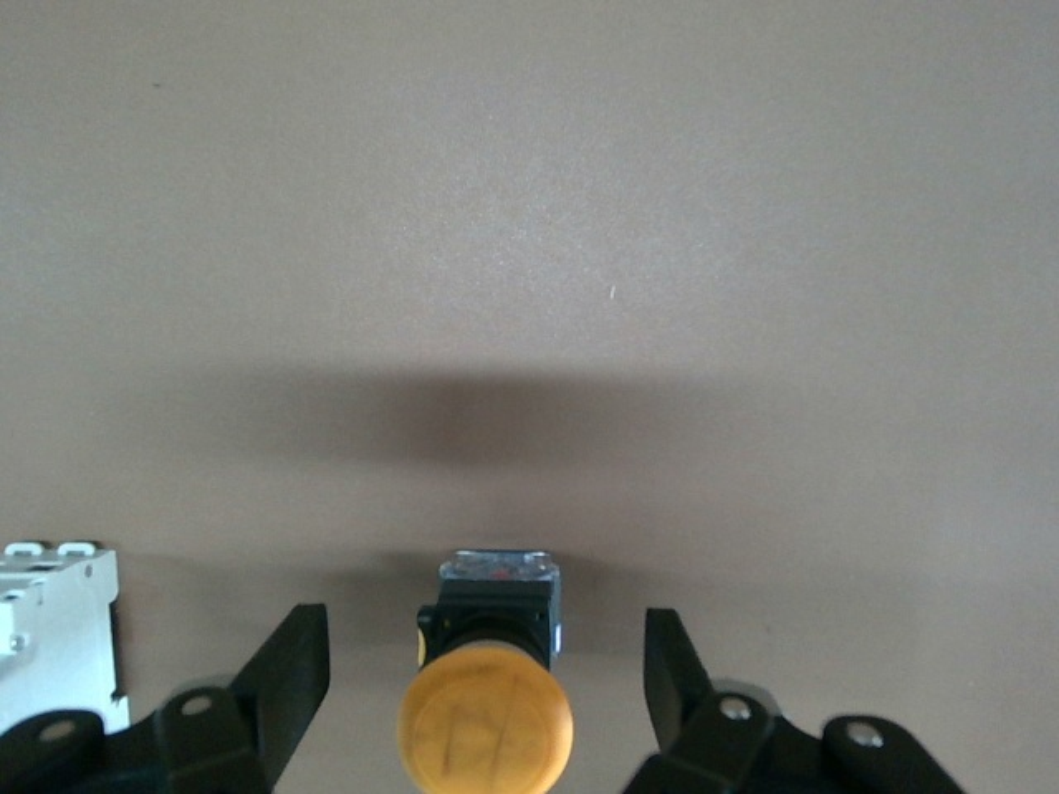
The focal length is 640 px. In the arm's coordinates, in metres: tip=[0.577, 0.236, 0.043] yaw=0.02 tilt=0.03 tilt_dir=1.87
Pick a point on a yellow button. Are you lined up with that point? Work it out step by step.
Yellow button: pixel (487, 720)
Where the gripper would land: (491, 632)
Error right in the image ≈ 0.001 m
Error up in the image ≈ -0.007 m
Image right, in the arm's axes = (cos(yaw), sin(yaw)) = (cos(0.02), sin(0.02)) = (1.000, 0.020)
Image up, in the arm's axes = (-sin(yaw), cos(yaw)) = (-0.020, 1.000)
Move = error right × image right + error up × image up = 0.001 × (1.000, 0.020) + (-0.007) × (-0.020, 1.000) = (0.001, -0.007) m
Target = tip + move = (0.577, 0.236) + (0.001, -0.007) = (0.578, 0.229) m
Distance to move = √(0.001² + (-0.007)²) = 0.007 m
Lined up (within 0.02 m)? 0.007 < 0.02, so yes
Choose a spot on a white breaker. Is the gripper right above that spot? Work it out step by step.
White breaker: pixel (57, 591)
Where the gripper would land: (491, 632)
Error right in the image ≈ -0.129 m
Error up in the image ≈ 0.004 m
Image right, in the arm's axes = (cos(yaw), sin(yaw)) = (cos(0.02), sin(0.02)) = (1.000, 0.020)
Image up, in the arm's axes = (-sin(yaw), cos(yaw)) = (-0.020, 1.000)
Move = error right × image right + error up × image up = -0.129 × (1.000, 0.020) + 0.004 × (-0.020, 1.000) = (-0.129, 0.001) m
Target = tip + move = (0.577, 0.236) + (-0.129, 0.001) = (0.448, 0.237) m
Distance to move = √((-0.129)² + 0.001²) = 0.129 m
Lined up (within 0.02 m)? 0.129 ≥ 0.02, so no
